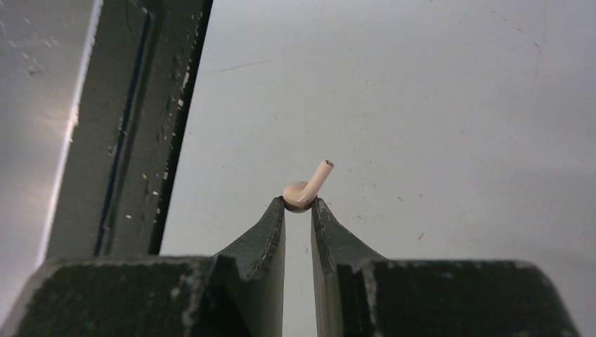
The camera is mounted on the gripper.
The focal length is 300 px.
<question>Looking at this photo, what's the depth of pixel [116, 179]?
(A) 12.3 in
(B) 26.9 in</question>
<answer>(A) 12.3 in</answer>
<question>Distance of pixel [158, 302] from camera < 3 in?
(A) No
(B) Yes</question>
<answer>(B) Yes</answer>
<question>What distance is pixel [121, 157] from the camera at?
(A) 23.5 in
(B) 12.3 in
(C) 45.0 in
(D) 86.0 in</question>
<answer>(B) 12.3 in</answer>
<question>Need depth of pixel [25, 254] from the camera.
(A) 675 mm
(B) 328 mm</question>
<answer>(B) 328 mm</answer>
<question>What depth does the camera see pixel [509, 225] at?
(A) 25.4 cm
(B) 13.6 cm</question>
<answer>(A) 25.4 cm</answer>
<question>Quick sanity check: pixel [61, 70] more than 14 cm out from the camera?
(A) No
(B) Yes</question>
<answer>(B) Yes</answer>
